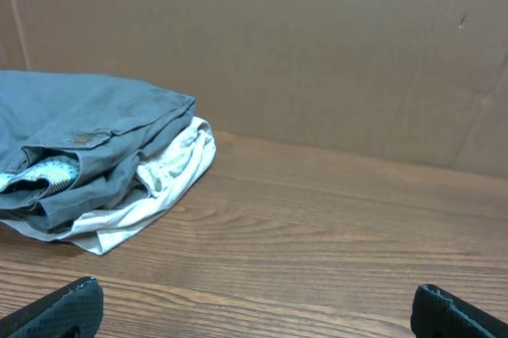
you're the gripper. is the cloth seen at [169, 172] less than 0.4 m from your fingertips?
yes

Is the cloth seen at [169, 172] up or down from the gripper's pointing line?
down

